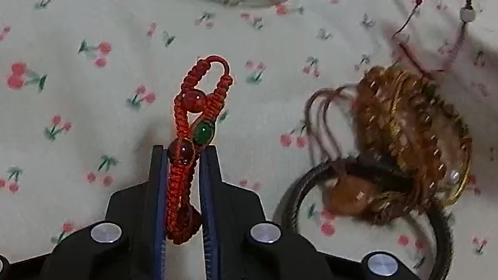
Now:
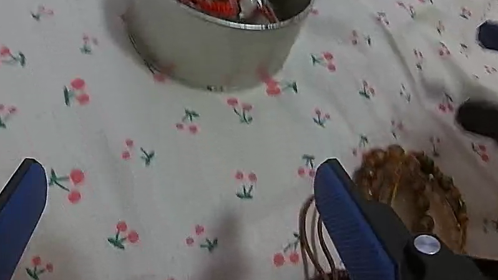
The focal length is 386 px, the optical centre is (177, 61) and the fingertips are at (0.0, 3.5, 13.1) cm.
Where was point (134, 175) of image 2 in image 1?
[156, 50]
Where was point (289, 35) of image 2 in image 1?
out of view
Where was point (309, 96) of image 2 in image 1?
[314, 19]
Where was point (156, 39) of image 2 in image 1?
out of view
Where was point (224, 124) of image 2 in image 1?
[237, 25]
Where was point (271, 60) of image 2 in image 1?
out of view
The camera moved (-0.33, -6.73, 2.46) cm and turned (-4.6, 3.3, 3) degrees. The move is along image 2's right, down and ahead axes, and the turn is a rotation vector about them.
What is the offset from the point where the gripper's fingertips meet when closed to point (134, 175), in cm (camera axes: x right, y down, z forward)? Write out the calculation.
In image 1: (156, 50)
Lens distortion: small
Without the rotation = (156, 50) rotated by (4.6, -3.3, -3) degrees = (132, 20)
Shift in y = 20 − 175 = -155 px
Pixels from centre = 20 − 61 = -41 px
Depth = (focal length × move down − pixels from centre × move ahead) / shift = (386 × (-6.73) − (-41) × 2.46) / (-155) = (-2597.78 − (-100.86)) / (-155) = -2496.92 / (-155) = 16.1 cm
Right of the camera = (x − centre x) × depth / focal length = (134 − 177) × 16.1 / 386 = -1.8 cm
Down from the camera = (y − centre y) × depth / focal length = (175 − 61) × 16.1 / 386 = 4.8 cm
Offset = (right, down, depth) − fingertips = (-1.8, 4.8, 16.1) − (0.0, 3.5, 13.1) = (-1.8, 1.3, 3.0) cm
Would closing now pinch that exact spot? no
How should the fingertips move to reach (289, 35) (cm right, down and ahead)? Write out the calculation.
In image 1: out of view, so can't triangulate
Estimated depth ≈ 18.0 cm
Right of the camera ≈ 5.4 cm
Down from the camera ≈ -1.3 cm
Offset = (right, down, depth) − fingertips = (5.4, -1.3, 18.0) − (0.0, 3.5, 13.1) = (5.4, -4.8, 4.9) cm
Would closing now pinch that exact spot? no
